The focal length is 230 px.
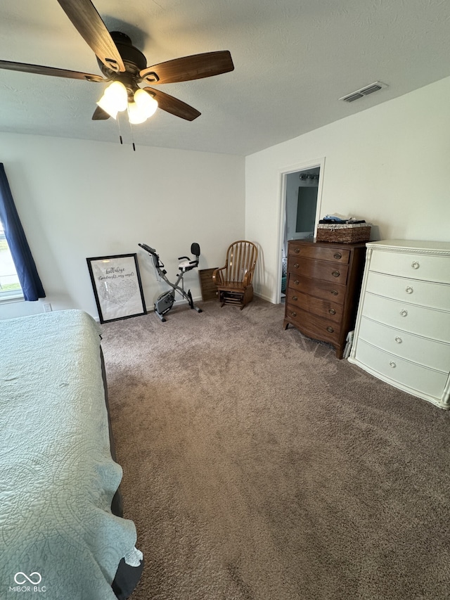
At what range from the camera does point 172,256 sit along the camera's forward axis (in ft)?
12.2

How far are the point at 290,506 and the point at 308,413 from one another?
657 mm

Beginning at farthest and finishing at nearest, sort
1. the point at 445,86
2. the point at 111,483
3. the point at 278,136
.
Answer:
the point at 278,136, the point at 445,86, the point at 111,483

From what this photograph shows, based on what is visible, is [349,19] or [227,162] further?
[227,162]

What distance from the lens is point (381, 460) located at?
1.41 metres

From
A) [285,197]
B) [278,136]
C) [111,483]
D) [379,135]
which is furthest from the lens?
[285,197]

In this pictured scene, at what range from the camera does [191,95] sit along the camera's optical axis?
1845mm

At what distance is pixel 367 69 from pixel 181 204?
258cm

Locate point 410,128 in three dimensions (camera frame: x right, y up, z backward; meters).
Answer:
(1.57, 1.45, -1.96)

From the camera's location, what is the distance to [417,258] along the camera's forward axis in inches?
67.2

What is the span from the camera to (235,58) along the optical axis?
1449mm

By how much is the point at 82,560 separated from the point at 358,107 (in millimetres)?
3353

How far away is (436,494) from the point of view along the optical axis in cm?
124

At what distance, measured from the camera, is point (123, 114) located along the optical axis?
83.4 inches

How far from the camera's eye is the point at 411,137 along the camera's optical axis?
6.45ft

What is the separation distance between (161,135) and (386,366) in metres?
3.40

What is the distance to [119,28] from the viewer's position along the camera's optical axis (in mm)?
1212

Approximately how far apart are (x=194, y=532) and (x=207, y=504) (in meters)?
0.12

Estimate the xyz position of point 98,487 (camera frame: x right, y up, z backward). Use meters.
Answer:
(-0.40, -0.60, -0.74)

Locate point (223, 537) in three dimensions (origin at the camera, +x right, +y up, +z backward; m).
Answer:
(-0.01, -1.12, -1.09)

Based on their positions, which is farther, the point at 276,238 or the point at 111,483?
the point at 276,238

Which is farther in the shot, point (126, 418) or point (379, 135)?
point (379, 135)

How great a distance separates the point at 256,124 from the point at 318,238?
4.56 feet
